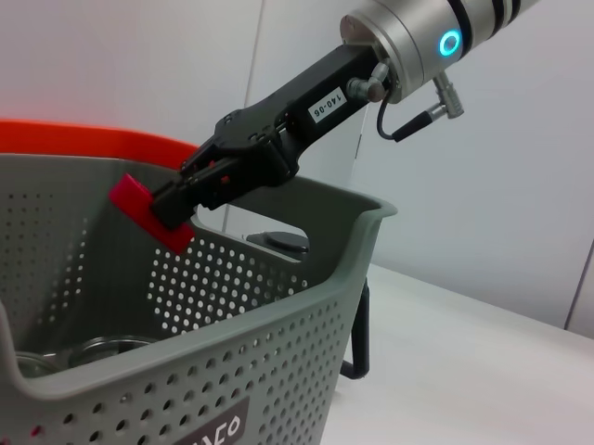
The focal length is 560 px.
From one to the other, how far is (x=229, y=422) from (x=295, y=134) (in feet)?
0.63

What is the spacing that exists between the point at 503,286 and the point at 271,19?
21.87 inches

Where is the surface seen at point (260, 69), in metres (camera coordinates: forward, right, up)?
(0.631, -0.034, 0.176)

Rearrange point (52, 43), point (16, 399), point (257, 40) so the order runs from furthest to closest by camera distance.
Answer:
point (257, 40) > point (52, 43) > point (16, 399)

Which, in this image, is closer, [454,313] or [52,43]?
[52,43]

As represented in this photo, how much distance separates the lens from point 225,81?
22.95 inches

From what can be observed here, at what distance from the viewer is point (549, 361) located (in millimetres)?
694

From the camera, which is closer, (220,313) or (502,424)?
(220,313)

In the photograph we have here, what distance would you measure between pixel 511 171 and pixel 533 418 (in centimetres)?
43.8

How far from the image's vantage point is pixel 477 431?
0.49 meters

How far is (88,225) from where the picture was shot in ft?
1.50

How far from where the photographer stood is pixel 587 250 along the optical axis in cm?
84.6

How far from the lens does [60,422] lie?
16.8 cm

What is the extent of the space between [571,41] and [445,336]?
1.527ft

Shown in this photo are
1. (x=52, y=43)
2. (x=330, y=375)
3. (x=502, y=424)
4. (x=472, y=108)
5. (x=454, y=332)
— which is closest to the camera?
(x=330, y=375)

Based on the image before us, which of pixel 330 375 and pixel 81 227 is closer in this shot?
pixel 330 375

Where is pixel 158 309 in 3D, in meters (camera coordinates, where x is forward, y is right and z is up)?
(0.482, -0.113, -0.070)

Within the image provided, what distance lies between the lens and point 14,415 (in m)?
0.15

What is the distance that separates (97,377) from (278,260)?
264mm

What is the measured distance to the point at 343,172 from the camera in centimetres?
94.5

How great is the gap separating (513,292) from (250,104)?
53.3 centimetres

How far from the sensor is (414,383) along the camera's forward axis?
559 millimetres

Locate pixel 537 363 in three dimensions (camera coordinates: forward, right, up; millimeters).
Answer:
(676, 292, -163)
